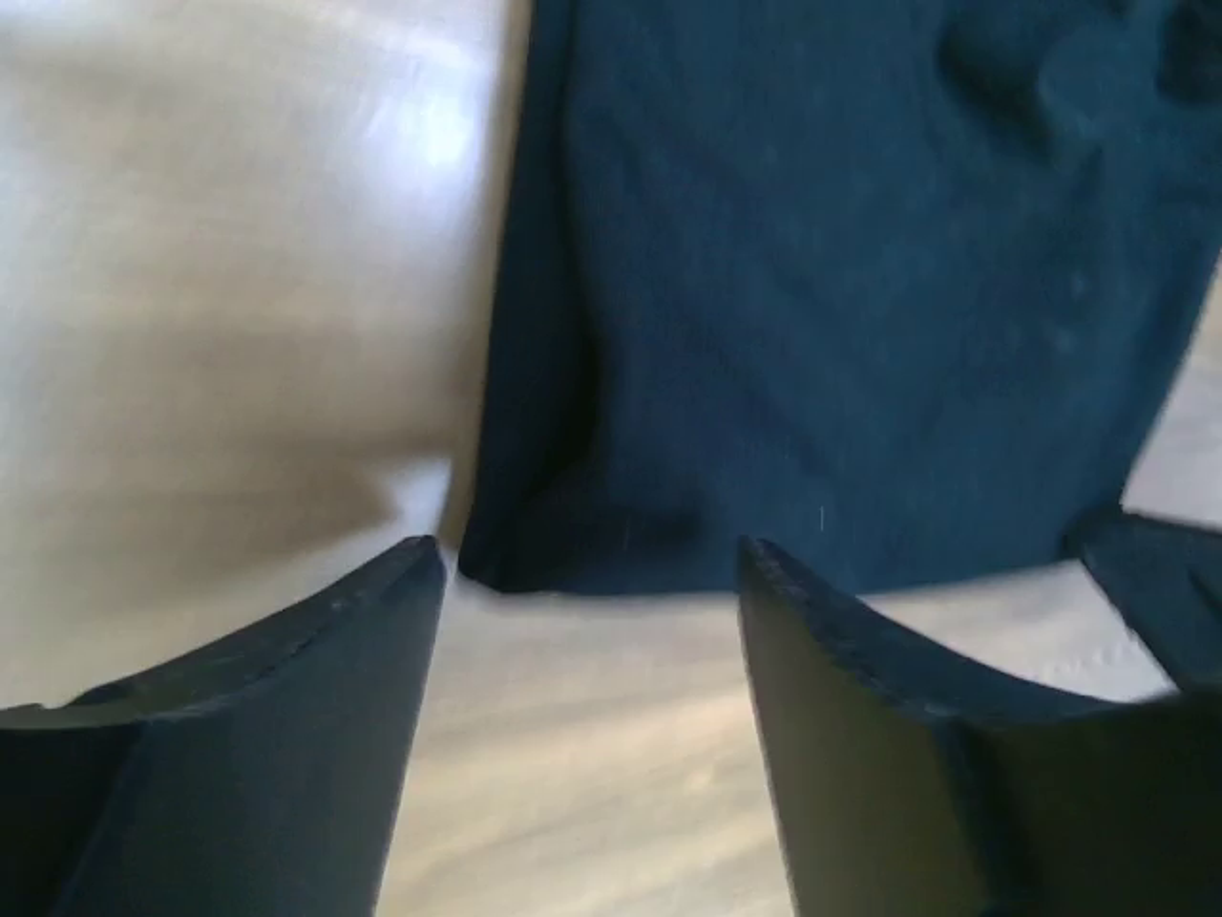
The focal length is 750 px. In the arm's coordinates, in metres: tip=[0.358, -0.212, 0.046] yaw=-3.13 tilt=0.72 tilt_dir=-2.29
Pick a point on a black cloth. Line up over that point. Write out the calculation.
Black cloth: pixel (850, 287)
Going straight down, the gripper lands at: (537, 508)
Offset right in the picture ≈ 0.088 m
Offset up in the picture ≈ 0.043 m
Picture right, in the arm's axes = (cos(yaw), sin(yaw)) = (cos(-3.13), sin(-3.13)) = (-1.000, -0.012)
Picture up, in the arm's axes = (-sin(yaw), cos(yaw)) = (0.012, -1.000)
Move = offset right × picture right + offset up × picture up = 0.088 × (-1.000, -0.012) + 0.043 × (0.012, -1.000) = (-0.087, -0.044) m
Target = tip + move = (0.358, -0.212) + (-0.087, -0.044) = (0.271, -0.256) m
Distance to move = √((-0.087)² + (-0.044)²) = 0.097 m
Lined up to begin with (within 0.02 m)? 0.097 ≥ 0.02, so no
